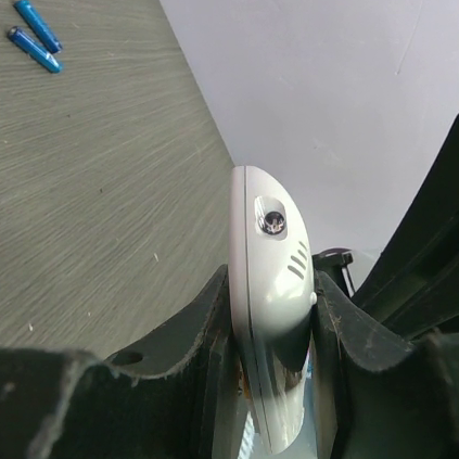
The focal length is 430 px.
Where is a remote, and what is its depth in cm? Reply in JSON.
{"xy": [270, 277], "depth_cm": 9.5}
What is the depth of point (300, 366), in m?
0.114
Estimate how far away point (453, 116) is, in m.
0.712
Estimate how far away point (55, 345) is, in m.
0.259
